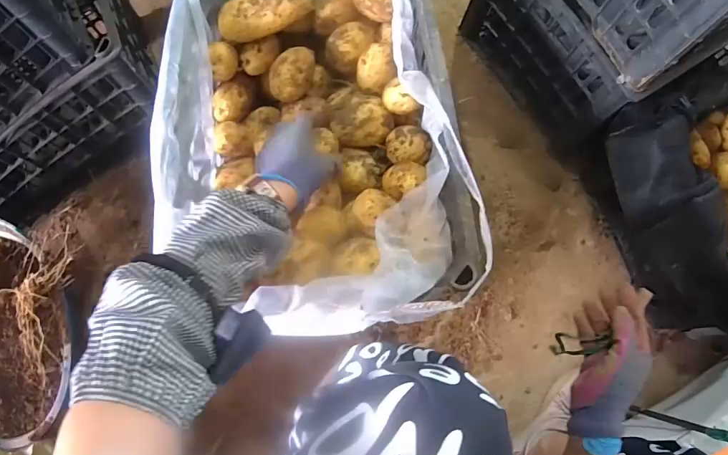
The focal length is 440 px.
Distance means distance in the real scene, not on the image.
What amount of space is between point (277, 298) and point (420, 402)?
0.833 feet

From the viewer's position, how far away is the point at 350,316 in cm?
41.4

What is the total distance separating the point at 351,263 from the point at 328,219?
74 mm

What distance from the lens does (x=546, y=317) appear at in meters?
0.74

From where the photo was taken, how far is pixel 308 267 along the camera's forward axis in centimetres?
49.9

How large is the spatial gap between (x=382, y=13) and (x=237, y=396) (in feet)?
2.14

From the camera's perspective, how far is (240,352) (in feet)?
1.14

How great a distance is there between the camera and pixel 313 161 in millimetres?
507

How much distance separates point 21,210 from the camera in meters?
0.71

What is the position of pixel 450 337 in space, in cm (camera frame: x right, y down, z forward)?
(14.8, 18.6, 73.1)

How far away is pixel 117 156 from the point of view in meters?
0.71

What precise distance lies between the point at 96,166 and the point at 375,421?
29.34 inches

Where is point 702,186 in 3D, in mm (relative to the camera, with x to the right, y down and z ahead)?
(487, -66, 496)

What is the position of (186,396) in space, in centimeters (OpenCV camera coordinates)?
(-11.3, 10.6, 25.0)

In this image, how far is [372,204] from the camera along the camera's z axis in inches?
20.51

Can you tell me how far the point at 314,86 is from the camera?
0.66 metres
